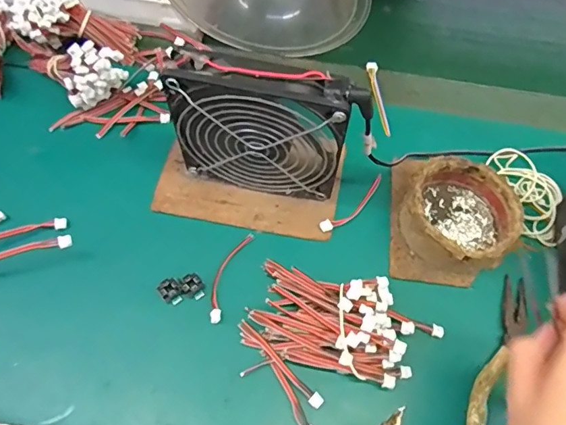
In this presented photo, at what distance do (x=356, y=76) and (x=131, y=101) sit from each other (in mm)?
214

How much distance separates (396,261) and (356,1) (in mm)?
210

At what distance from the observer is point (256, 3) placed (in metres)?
0.419

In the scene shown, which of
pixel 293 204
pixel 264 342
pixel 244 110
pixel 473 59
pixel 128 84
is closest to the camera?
pixel 244 110

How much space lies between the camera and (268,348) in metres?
0.331

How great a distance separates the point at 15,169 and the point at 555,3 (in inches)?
22.83

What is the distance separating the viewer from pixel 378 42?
1.610 feet

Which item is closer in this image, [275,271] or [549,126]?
[275,271]

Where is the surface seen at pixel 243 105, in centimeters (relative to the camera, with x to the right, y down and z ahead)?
(-2.5, -6.8, 29.8)

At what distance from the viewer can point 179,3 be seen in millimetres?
411

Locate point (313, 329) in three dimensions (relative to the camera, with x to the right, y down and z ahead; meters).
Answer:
(0.021, 0.080, 0.331)

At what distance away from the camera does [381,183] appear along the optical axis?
1.310ft

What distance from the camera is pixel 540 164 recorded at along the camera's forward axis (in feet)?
1.367

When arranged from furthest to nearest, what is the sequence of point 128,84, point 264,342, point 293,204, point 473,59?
point 473,59, point 128,84, point 293,204, point 264,342

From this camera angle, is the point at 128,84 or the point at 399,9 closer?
the point at 128,84

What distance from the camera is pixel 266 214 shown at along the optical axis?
38.0 centimetres

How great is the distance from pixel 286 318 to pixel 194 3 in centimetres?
28.9

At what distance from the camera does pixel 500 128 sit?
1.417 ft

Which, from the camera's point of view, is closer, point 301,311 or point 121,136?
point 301,311

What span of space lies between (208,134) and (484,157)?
0.249 meters

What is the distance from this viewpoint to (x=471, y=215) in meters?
0.382

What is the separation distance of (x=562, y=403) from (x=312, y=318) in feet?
0.532

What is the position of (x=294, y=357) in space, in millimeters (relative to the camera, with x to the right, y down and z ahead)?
(8, 98, 328)
